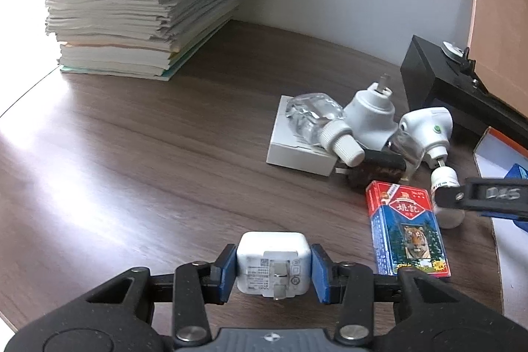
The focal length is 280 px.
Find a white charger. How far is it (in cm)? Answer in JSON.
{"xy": [273, 262], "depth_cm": 13.1}
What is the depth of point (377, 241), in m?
0.201
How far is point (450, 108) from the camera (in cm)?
34.0
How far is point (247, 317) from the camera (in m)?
0.162
